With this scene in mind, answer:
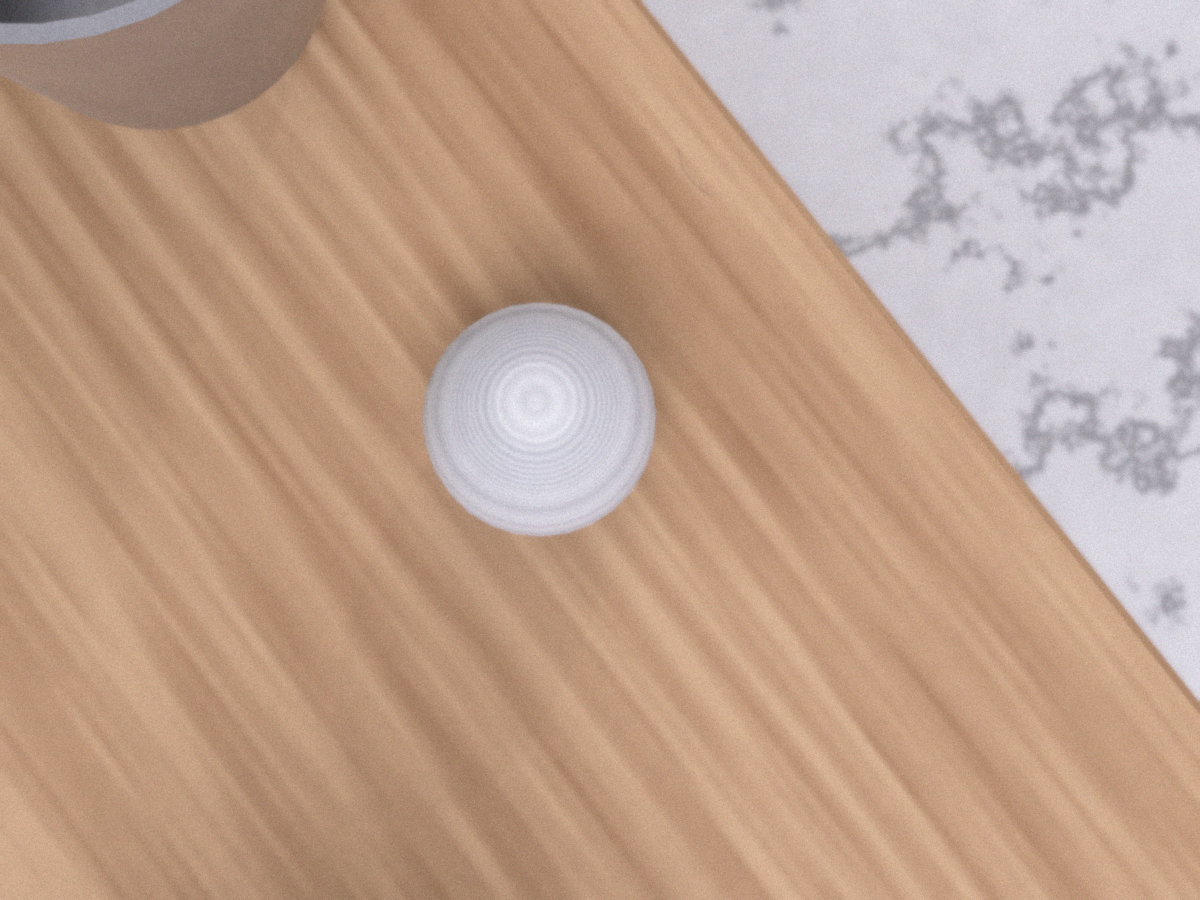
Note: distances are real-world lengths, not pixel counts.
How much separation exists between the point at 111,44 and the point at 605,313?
0.11 meters

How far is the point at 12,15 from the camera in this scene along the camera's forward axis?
0.37m

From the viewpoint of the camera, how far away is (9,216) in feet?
1.23

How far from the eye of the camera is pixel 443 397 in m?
0.34

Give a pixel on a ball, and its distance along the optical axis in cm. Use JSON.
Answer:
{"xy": [539, 419], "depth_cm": 32.8}

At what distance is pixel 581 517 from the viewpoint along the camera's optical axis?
1.116 ft

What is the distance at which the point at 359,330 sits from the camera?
37.1 centimetres

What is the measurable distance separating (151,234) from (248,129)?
26 mm

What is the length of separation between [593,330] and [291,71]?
0.09 m

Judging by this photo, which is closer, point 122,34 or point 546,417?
point 122,34

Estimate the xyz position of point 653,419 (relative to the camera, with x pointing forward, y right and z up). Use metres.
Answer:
(0.344, 0.009, 0.005)

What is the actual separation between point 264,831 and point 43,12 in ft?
0.51

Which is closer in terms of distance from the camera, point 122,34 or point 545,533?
point 122,34

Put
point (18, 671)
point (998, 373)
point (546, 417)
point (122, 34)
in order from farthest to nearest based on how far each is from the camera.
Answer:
point (998, 373), point (18, 671), point (546, 417), point (122, 34)

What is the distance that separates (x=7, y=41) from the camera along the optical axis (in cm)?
28.7

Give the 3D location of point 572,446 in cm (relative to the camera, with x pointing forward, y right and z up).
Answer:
(33.0, -0.4, 0.1)

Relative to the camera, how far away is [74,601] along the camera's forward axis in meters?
0.36

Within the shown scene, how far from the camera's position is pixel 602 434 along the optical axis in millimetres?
332
